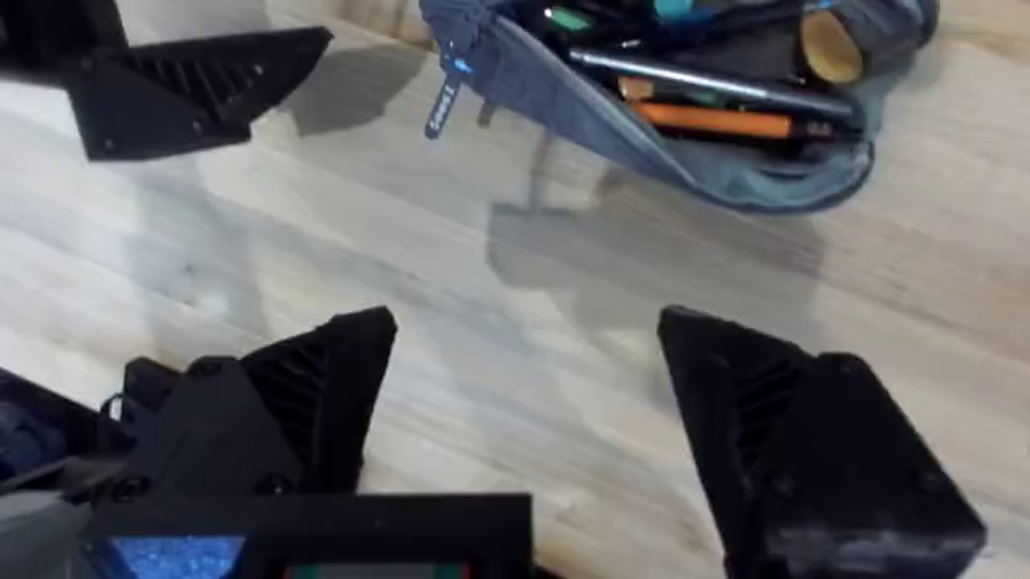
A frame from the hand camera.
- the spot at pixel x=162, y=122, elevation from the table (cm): 15
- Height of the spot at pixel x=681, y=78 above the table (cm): 4
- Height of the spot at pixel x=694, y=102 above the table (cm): 3
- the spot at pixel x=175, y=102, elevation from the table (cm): 15
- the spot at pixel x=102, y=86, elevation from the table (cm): 15
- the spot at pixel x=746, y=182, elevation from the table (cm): 8
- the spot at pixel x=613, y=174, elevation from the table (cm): 0
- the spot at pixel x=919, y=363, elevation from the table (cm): 0
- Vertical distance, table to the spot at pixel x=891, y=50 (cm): 3
